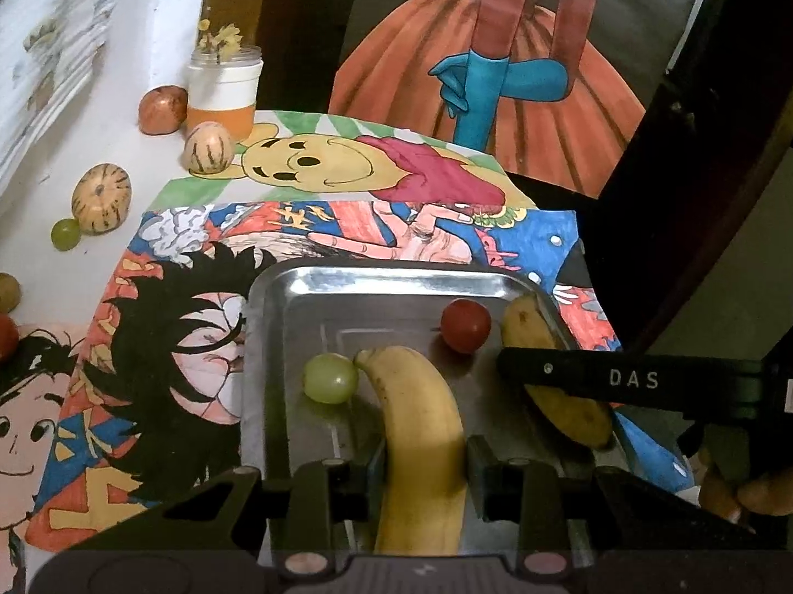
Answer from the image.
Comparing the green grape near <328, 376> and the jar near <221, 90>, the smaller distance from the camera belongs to the green grape.
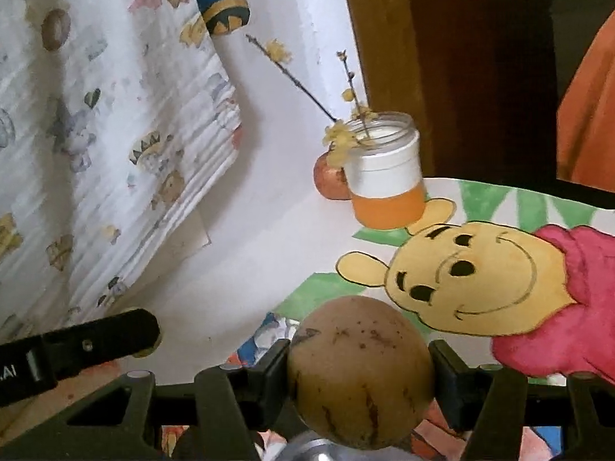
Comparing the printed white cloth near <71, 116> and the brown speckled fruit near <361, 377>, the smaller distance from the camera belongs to the brown speckled fruit.
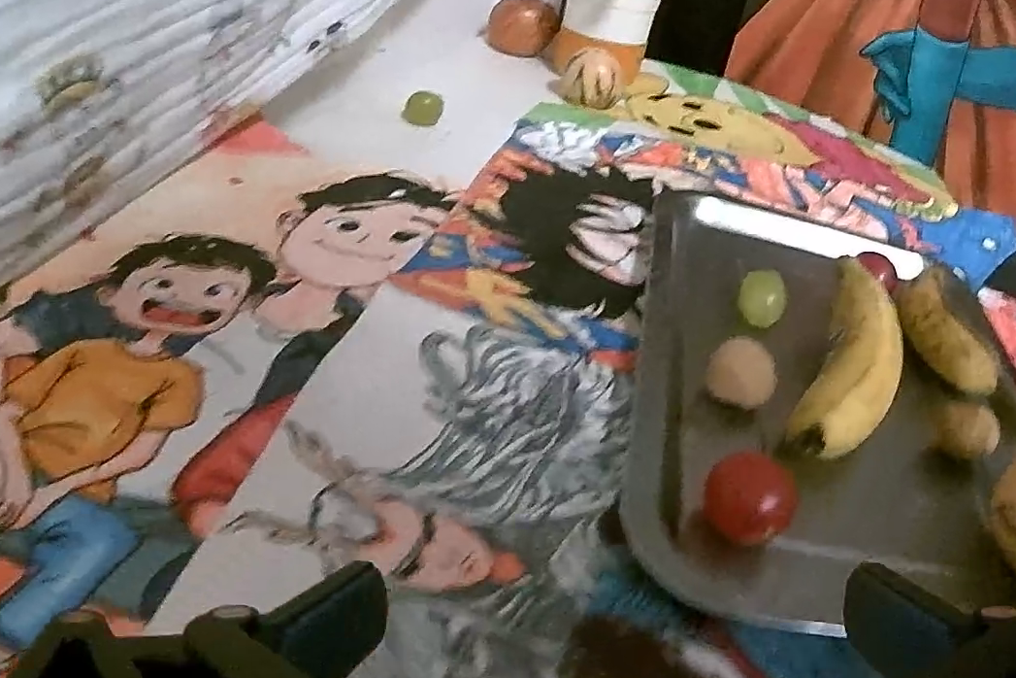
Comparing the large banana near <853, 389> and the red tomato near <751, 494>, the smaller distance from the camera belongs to the red tomato.
